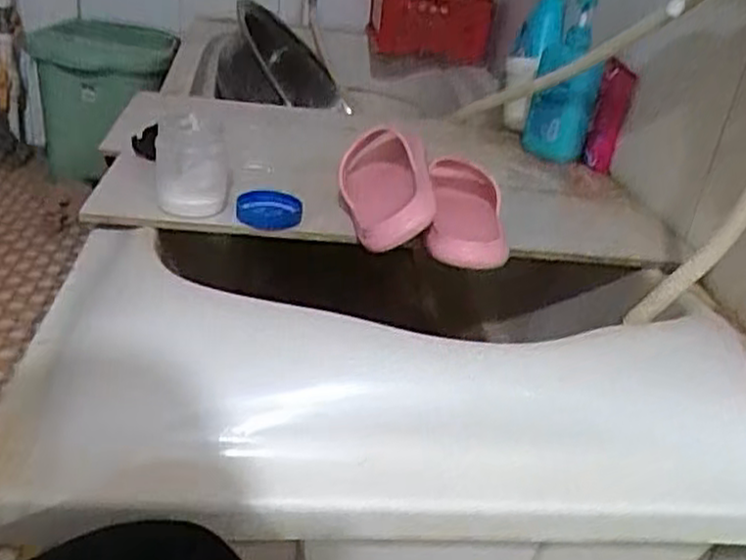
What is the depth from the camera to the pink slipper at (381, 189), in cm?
81.4
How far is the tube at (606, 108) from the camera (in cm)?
102.3
